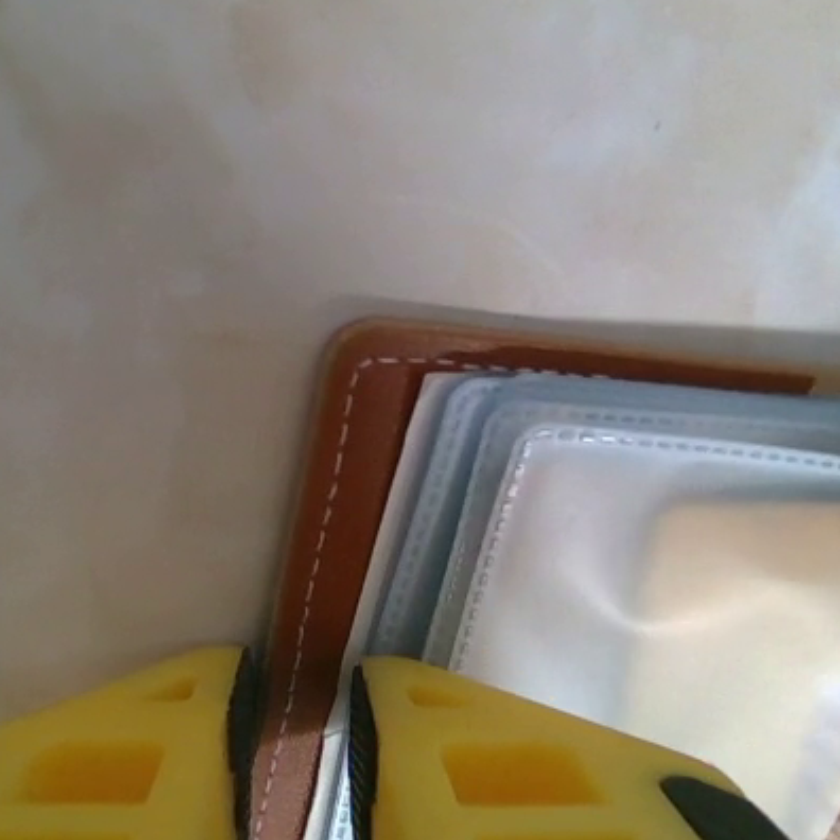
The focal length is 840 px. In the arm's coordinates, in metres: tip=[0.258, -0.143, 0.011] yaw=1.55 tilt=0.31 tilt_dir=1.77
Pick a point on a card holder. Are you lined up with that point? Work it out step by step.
Card holder: at (317, 548)
Going straight down, the gripper lands at: (305, 689)
Error right in the picture: about 0.001 m
Error up in the picture: about 0.019 m
Picture right, in the arm's axes = (cos(yaw), sin(yaw)) = (cos(1.55), sin(1.55)) = (0.021, 1.000)
Picture up, in the arm's axes = (-sin(yaw), cos(yaw)) = (-1.000, 0.021)
Move = error right * picture right + error up * picture up = 0.001 * (0.021, 1.000) + 0.019 * (-1.000, 0.021) = (-0.019, 0.001) m
New position = tip + move = (0.258, -0.143) + (-0.019, 0.001) = (0.239, -0.142) m
Length of the move = sqrt((-0.019)^2 + 0.001^2) = 0.019 m
Lined up (within 0.02 m)? 0.019 < 0.02, so yes
